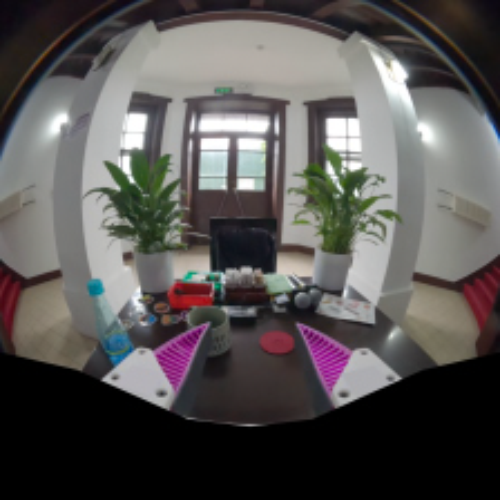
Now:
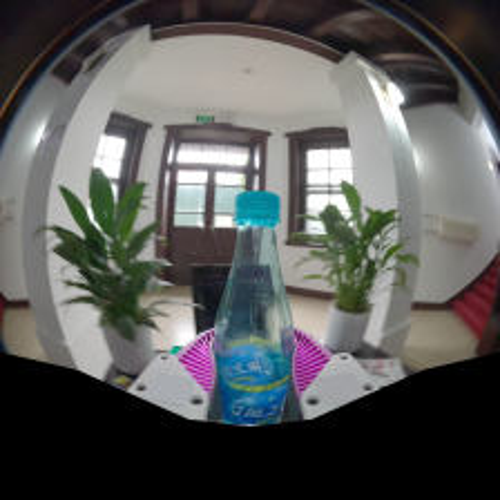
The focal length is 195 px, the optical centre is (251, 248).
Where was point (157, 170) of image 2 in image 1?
[180, 140]
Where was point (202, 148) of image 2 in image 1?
[223, 117]
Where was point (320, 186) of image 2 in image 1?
[338, 152]
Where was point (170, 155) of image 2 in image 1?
[192, 124]
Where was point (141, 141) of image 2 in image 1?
[163, 115]
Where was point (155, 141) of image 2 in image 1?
[176, 114]
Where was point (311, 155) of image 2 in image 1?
[330, 122]
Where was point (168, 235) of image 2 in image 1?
[193, 198]
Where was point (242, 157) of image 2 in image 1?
[262, 124]
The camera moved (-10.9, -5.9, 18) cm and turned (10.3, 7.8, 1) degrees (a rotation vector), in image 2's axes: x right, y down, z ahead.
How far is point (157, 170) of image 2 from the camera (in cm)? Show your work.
In image 1: (180, 140)
Lens distortion: too large to triangulate
Depth ~ 292.3 cm
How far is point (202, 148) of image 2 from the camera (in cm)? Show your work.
In image 1: (223, 117)
Lens distortion: too large to triangulate
Depth ~ 338.6 cm
